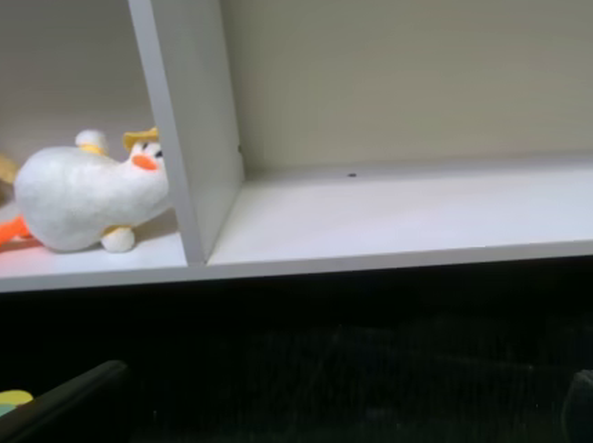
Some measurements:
| hand lateral shift for the white plush duck located at (85,196) | 0.190 meters left. |
